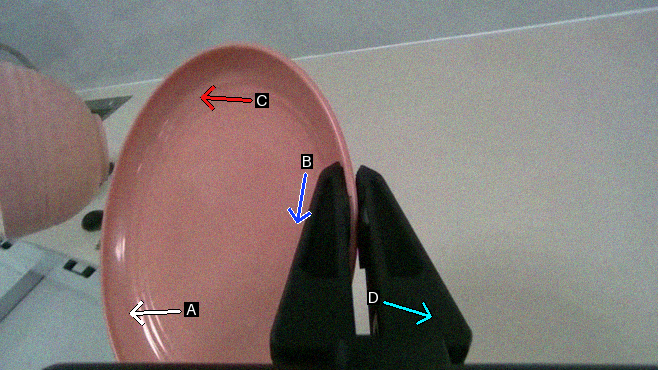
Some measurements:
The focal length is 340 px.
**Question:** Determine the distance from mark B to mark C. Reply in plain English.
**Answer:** A straight line from mark B to mark C would be 8.8 centimetres long.

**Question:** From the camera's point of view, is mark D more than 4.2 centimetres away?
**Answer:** yes

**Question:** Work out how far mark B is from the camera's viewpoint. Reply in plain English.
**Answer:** The camera is separated from mark B by 14.1 centimetres.

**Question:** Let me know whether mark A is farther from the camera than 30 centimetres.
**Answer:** no

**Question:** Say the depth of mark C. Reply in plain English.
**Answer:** Mark C appears at a camera distance of 17.5 centimetres.

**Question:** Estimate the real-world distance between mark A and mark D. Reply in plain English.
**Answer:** Measured in 3D, the distance from mark A to mark D is 17.6 centimetres.

